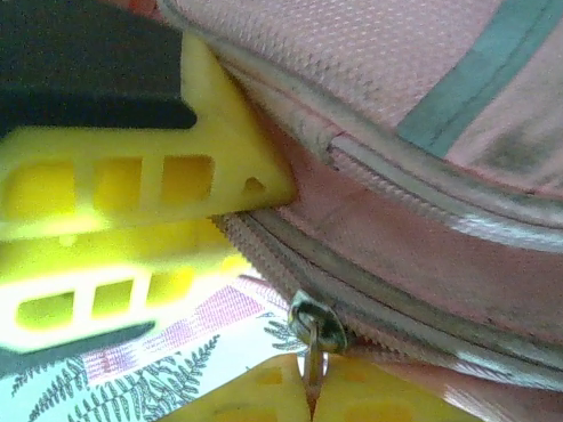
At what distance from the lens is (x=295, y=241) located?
3.59 inches

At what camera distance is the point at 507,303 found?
7.4 cm

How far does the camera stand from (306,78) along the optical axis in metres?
0.082

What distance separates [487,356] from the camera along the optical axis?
72 millimetres

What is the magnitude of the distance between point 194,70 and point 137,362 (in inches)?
6.21

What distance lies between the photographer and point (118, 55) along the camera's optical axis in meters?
0.073

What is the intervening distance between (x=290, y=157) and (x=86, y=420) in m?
0.175

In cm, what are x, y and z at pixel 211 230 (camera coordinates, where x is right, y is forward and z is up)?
(-1.5, 10.0, -0.4)

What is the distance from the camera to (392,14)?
0.083 m

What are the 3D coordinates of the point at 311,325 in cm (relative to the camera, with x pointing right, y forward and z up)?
(0.6, 8.3, -2.1)

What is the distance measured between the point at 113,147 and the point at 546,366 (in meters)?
0.078

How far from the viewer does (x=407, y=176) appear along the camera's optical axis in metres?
0.073

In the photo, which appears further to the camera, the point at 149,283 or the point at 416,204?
the point at 149,283

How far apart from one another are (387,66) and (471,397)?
6.1cm

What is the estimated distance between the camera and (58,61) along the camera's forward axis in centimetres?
6.5

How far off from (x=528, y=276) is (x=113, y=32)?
83 mm

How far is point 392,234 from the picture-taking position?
0.271 feet

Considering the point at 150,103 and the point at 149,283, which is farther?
the point at 149,283

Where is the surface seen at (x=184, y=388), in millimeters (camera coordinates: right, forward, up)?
(-40, 187, -74)

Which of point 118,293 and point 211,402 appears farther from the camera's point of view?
point 118,293

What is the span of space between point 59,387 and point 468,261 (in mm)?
204
